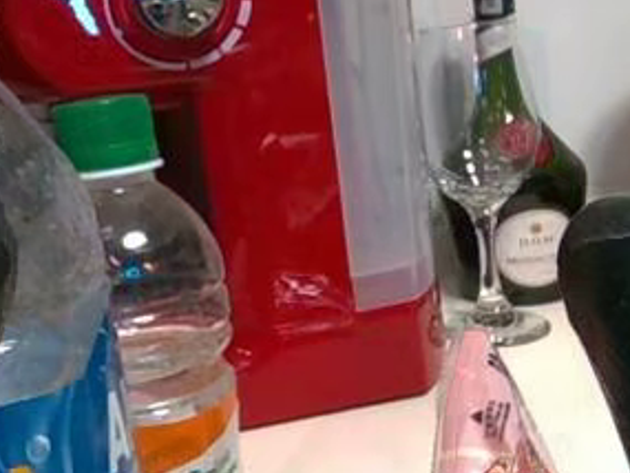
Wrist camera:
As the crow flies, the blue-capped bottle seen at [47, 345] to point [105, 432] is 22 millimetres.
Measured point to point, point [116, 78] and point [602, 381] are 378 millimetres apart.
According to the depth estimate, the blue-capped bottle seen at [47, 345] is 157 millimetres from the camera.
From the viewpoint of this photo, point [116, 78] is 441 millimetres away.
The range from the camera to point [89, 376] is 165 millimetres.
